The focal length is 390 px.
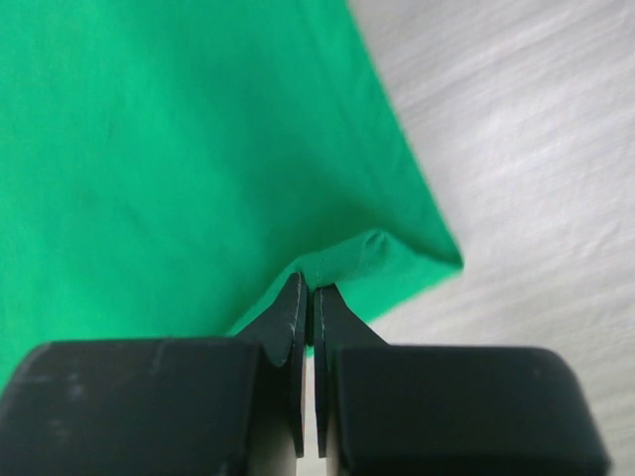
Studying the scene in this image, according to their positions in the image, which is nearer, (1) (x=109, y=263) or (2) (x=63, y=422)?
(2) (x=63, y=422)

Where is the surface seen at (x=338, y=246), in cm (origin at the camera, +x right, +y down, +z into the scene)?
(1.0, 0.4, 19.6)

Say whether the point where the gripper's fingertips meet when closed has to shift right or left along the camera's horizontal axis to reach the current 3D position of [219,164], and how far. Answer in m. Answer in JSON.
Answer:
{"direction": "left", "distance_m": 0.047}

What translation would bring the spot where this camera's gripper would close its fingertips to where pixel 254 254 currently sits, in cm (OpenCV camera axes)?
(-3.2, -0.9, 5.9)

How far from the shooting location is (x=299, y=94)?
0.585 feet

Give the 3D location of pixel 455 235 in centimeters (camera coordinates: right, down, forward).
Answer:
(6.8, -0.1, 19.4)

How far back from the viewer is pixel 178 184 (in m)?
0.20

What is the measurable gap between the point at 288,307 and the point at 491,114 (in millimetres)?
133

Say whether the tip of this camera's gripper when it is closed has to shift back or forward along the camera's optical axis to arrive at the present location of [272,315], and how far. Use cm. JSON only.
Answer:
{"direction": "back", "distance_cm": 5.0}

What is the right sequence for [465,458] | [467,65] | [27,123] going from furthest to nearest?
[27,123], [467,65], [465,458]

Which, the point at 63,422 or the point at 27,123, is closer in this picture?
the point at 63,422

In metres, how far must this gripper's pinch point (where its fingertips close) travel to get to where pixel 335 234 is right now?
0.06

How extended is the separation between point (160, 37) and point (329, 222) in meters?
0.12

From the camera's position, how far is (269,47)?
0.567 ft

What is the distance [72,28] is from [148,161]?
0.07 m

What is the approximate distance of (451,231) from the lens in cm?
19.4

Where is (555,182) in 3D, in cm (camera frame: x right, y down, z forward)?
(11.1, -2.6, 18.1)

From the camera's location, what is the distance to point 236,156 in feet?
0.63

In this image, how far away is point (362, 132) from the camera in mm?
181

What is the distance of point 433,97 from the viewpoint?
17.4 cm

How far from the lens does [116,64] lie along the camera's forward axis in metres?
0.18

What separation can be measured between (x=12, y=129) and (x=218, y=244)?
120 millimetres

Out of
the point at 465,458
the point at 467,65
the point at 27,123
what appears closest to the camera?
the point at 465,458

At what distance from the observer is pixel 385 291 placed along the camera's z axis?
203mm

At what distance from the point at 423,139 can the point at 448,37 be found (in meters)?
0.04

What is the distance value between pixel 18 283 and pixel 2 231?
0.03 m
